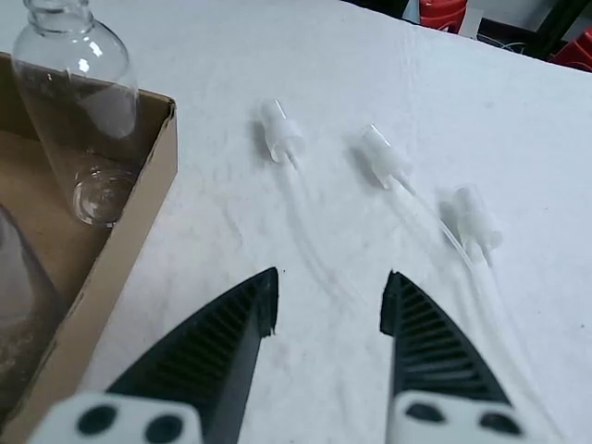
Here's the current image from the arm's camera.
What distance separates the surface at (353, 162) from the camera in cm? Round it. About 28 cm.
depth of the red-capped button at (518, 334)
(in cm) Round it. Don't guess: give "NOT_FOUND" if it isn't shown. NOT_FOUND
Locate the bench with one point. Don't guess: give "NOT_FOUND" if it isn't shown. (278, 55)
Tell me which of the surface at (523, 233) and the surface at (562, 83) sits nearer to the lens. The surface at (523, 233).
